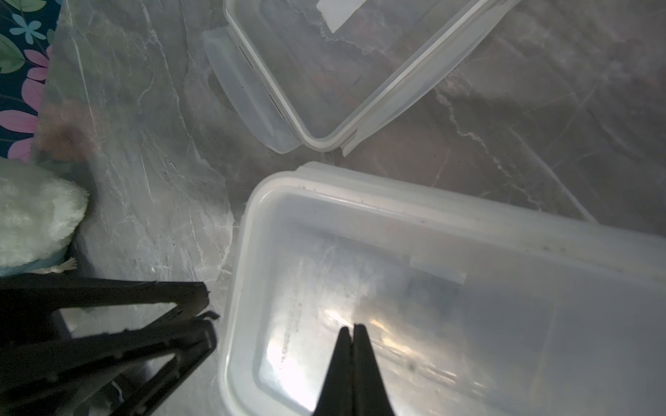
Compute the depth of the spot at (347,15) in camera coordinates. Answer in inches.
6.5

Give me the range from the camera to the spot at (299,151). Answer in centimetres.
18.3

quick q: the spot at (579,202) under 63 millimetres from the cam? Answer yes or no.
no

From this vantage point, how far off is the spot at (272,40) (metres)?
0.189

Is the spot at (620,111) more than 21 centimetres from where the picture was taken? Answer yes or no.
no

